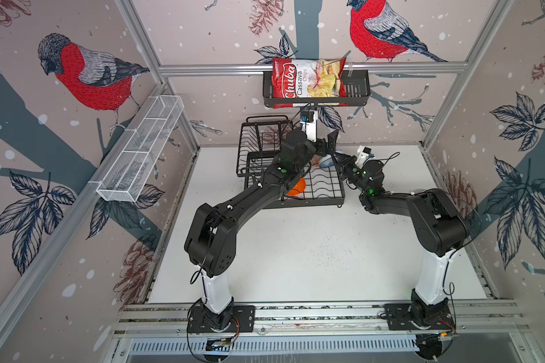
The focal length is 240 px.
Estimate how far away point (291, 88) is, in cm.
91.3
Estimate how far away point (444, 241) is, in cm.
52.2
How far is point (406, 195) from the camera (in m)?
0.63
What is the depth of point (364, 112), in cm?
116.8
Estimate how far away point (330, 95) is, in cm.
91.4
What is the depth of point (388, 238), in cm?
91.8
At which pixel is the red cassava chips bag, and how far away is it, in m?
(291, 78), 0.905 m
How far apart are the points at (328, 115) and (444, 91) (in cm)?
51.8
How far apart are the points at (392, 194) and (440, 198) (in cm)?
13.9
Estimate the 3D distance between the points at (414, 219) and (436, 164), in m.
0.78
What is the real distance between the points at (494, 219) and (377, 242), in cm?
40.5
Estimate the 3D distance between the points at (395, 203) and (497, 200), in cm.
45.1
